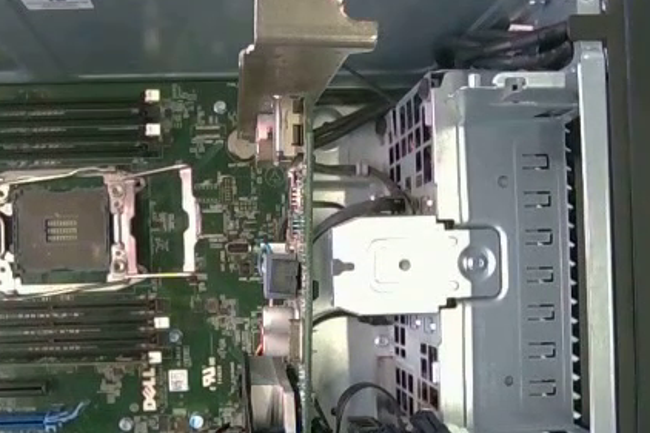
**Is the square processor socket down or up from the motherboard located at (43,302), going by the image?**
up

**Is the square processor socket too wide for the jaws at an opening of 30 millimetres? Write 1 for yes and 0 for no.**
1

